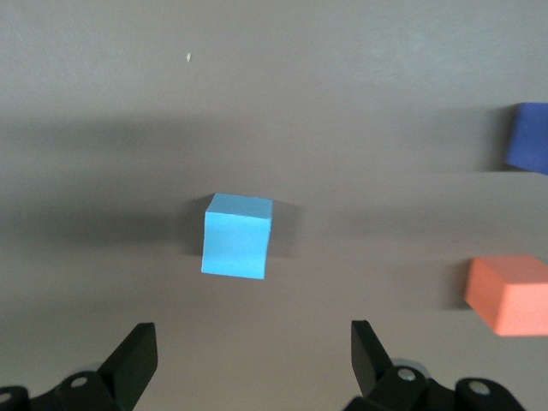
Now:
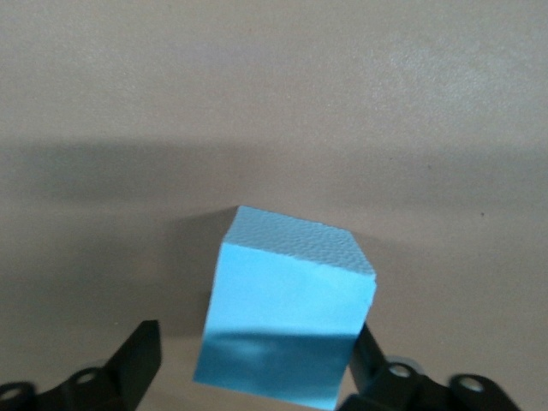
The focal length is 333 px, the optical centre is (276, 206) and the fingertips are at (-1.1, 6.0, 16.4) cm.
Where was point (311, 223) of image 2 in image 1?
[251, 198]
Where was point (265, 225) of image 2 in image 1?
[227, 201]
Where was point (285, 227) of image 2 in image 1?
[237, 201]
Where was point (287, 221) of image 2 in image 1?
[239, 198]
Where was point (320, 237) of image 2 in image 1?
[252, 204]
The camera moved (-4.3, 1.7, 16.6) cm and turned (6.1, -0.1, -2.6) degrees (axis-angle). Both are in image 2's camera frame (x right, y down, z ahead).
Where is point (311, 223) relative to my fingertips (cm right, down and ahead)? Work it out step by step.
In image 1: (251, 198)
Lens distortion: small
With the camera's turn undone = (251, 198) rotated by (-6.1, 0.1, 2.6) degrees = (251, 232)
Shift in x = 251 − 311 = -60 px
Pixels from centre = 251 − 276 = -25 px
Depth = (focal length × move right − pixels from centre × move ahead) / shift = (333 × (-4.3) − (-25) × 16.6) / (-60) = (-1431.9 − (-415)) / (-60) = -1016.9 / (-60) = 16.9 cm
Right of the camera = (x − centre x) × depth / focal length = (311 − 276) × 16.9 / 333 = 1.8 cm
Down from the camera = (y − centre y) × depth / focal length = (223 − 206) × 16.9 / 333 = 0.9 cm
Offset = (right, down, depth) − fingertips = (1.8, 0.9, 16.9) − (-1.1, 6.0, 16.4) = (2.9, -5.1, 0.5) cm
Would closing now pinch that exact spot? no
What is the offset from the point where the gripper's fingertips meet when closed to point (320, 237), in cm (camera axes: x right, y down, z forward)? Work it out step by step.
In image 1: (252, 204)
Lens distortion: small
With the camera's turn undone = (252, 204) rotated by (-6.1, 0.1, 2.6) degrees = (252, 238)
Shift in x = 252 − 320 = -68 px
Pixels from centre = 252 − 276 = -24 px
Depth = (focal length × move right − pixels from centre × move ahead) / shift = (333 × (-4.3) − (-24) × 16.6) / (-68) = (-1431.9 − (-398.4)) / (-68) = -1033.5 / (-68) = 15.2 cm
Right of the camera = (x − centre x) × depth / focal length = (320 − 276) × 15.2 / 333 = 2.0 cm
Down from the camera = (y − centre y) × depth / focal length = (237 − 206) × 15.2 / 333 = 1.4 cm
Offset = (right, down, depth) − fingertips = (2.0, 1.4, 15.2) − (-1.1, 6.0, 16.4) = (3.1, -4.6, -1.2) cm
Would closing now pinch that exact spot? no
